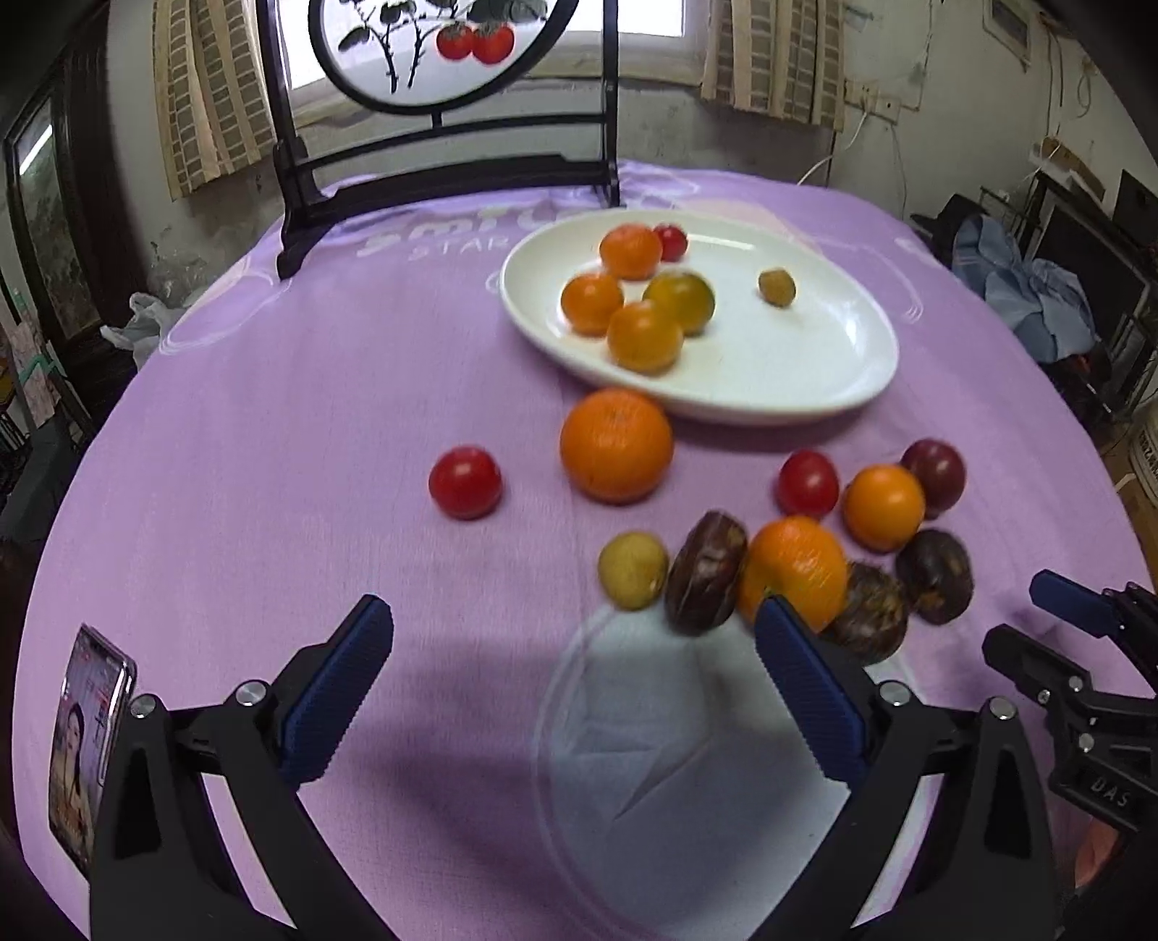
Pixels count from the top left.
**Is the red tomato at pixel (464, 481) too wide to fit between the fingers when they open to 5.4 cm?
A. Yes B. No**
B

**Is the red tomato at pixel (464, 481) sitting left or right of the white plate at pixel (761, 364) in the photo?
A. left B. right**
A

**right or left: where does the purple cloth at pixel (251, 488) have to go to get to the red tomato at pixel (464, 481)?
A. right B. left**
A

